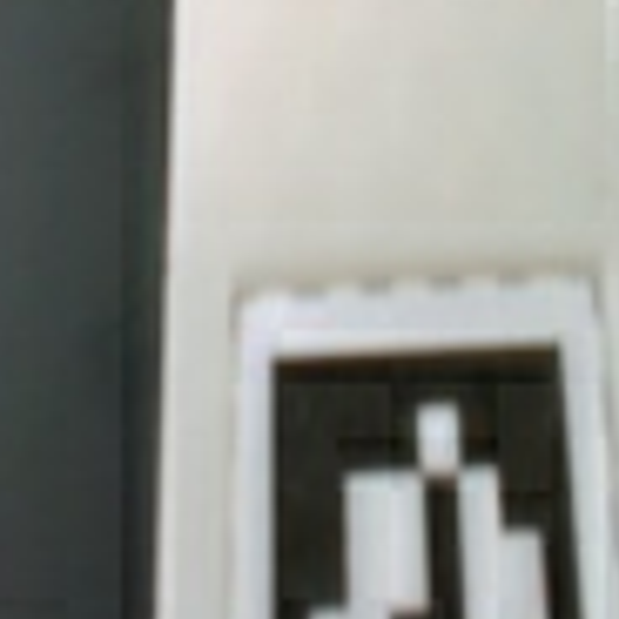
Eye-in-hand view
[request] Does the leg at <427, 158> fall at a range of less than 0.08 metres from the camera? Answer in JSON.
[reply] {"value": false}
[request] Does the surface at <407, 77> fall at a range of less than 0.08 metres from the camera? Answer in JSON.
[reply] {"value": false}
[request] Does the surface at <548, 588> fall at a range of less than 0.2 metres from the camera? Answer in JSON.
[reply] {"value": true}
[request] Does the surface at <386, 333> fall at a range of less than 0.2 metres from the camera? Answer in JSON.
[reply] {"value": true}
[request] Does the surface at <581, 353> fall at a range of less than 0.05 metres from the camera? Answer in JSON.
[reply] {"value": false}
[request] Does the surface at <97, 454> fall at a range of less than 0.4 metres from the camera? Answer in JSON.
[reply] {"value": true}
